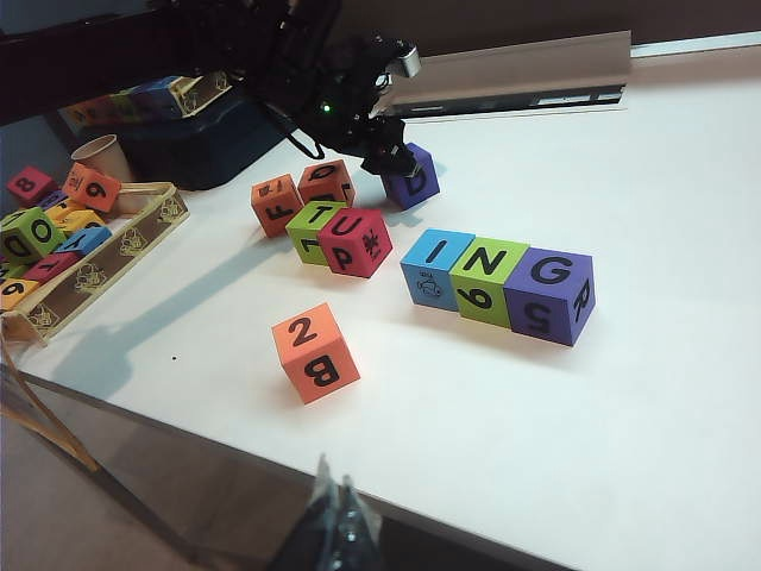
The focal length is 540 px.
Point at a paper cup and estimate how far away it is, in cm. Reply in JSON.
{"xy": [101, 154], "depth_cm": 83.9}
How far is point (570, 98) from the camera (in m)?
0.724
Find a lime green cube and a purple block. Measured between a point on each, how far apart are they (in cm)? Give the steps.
Lime green cube: at (479, 274), depth ~ 42.4 cm
Purple block: at (551, 284), depth ~ 39.2 cm
Offset in the image plane ~ 4.7 cm
Depth offset = 42.4 - 39.2 = 3.2 cm
Distance = sqrt(offset in the image plane**2 + depth offset**2) = sqrt(4.7**2 + 3.2**2) = 5.7 cm
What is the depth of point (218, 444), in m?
0.439
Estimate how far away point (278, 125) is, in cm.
54.6
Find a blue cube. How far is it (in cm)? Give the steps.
Location: (429, 261)
Edge pixels: (424, 304), (442, 231)
Size in pixels = sqrt((442 - 424)**2 + (304 - 231)**2) = 75 px
Actual size ~ 6.7 cm
Depth = focal length * actual size / size in pixels = 540 * 6.7 / 75 = 48.2 cm
